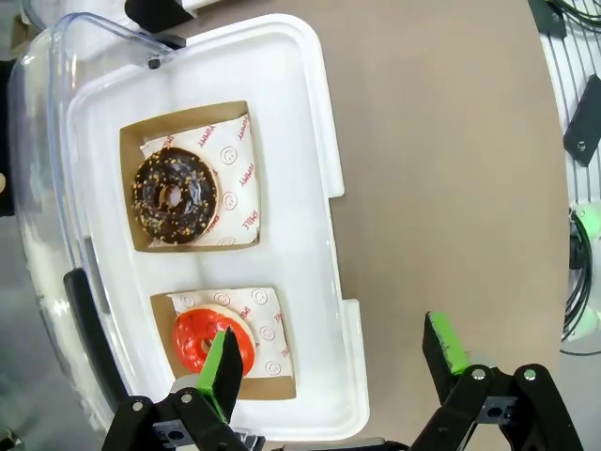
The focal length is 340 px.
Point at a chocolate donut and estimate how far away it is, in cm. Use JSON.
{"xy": [172, 169], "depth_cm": 30.5}
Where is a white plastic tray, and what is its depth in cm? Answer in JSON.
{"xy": [264, 61], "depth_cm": 29.5}
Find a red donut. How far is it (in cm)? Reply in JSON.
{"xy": [197, 328], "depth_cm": 32.9}
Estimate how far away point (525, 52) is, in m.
0.26
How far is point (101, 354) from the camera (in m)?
0.16
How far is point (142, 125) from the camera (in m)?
0.31
